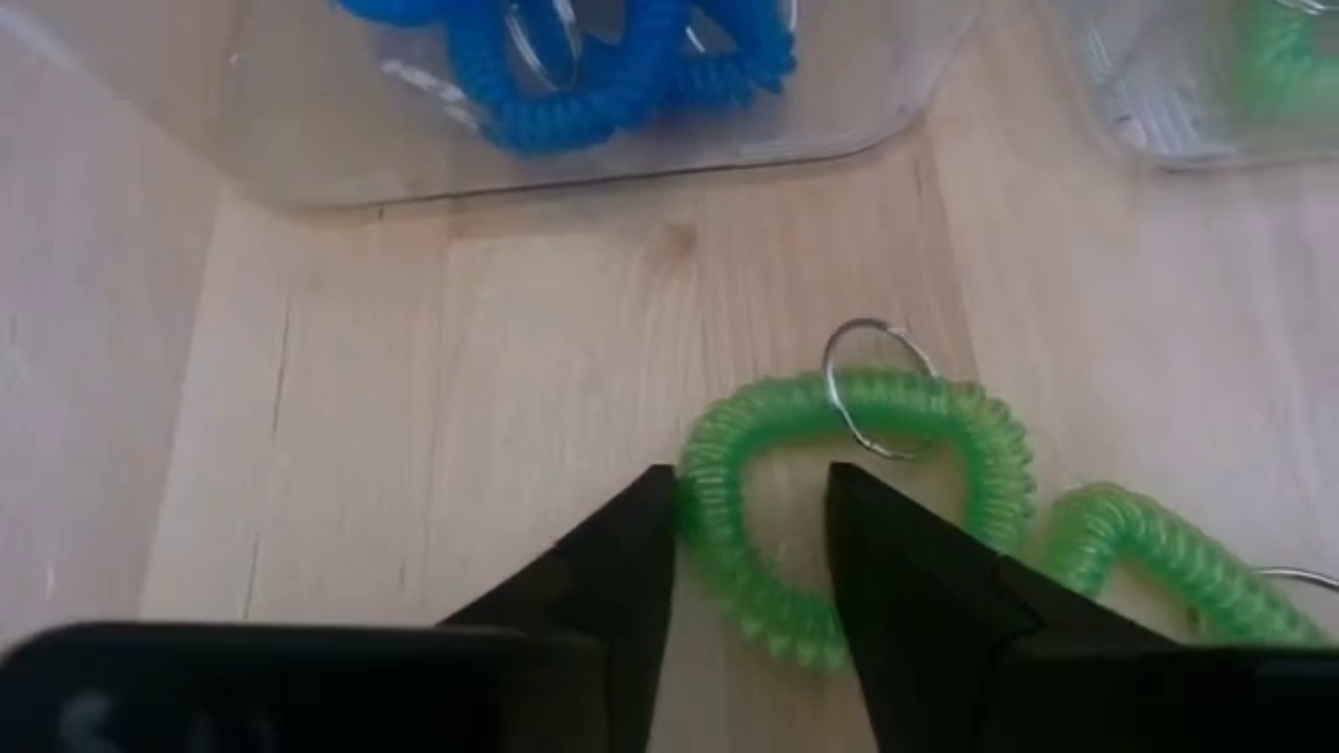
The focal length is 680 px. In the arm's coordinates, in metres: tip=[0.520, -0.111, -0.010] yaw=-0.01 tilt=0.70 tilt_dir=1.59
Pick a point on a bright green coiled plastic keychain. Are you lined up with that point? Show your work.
Bright green coiled plastic keychain: pixel (881, 398)
Where the gripper would land if lowered straight down: (738, 501)
Gap right in the image ≈ 0.020 m
Gap up in the image ≈ 0.011 m
Image right, in the arm's axes = (cos(yaw), sin(yaw)) = (cos(-0.01), sin(-0.01)) = (1.000, -0.010)
Image up, in the arm's axes = (-sin(yaw), cos(yaw)) = (0.010, 1.000)
Move = gap right · image right + gap up · image up = 0.020 · (1.000, -0.010) + 0.011 · (0.010, 1.000) = (0.020, 0.011) m
Goal = tip + move = (0.520, -0.111) + (0.020, 0.011) = (0.540, -0.100) m
Length of the move = √(0.020² + 0.011²) = 0.023 m
Lined up (within 0.02 m)? 0.023 ≥ 0.02, so no
